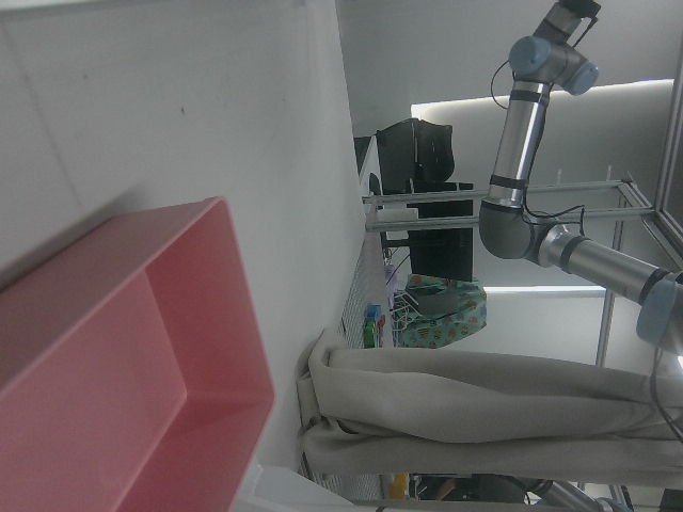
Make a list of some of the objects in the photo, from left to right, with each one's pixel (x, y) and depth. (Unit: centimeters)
- pink plastic box: [134, 376]; 46.5 cm
- beige cloth: [378, 411]; 87.6 cm

